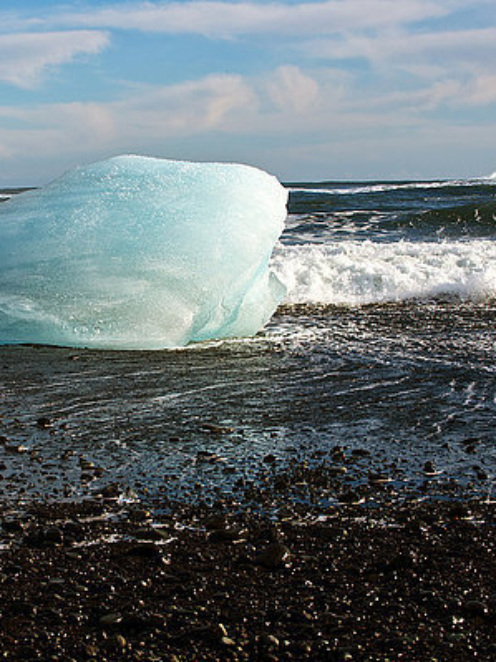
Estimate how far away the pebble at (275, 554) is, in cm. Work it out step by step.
Edge pixels: (256, 557), (289, 557)
Physical size ≈ 12.4 cm
Apparent size = 289 − 256 = 33 px
Focal length ≈ 930 px
Depth = focal length × physical size ÷ apparent size = 930 × 12.4 ÷ 33 = 349.5 cm
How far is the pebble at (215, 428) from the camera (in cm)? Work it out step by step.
Edge pixels: (200, 427), (234, 432)
Physical size ≈ 20.4 cm
Apparent size = √((234 − 200)² + (432 − 427)²) = 34 px
Depth = focal length × physical size ÷ apparent size = 930 × 20.4 ÷ 34 = 558.0 cm
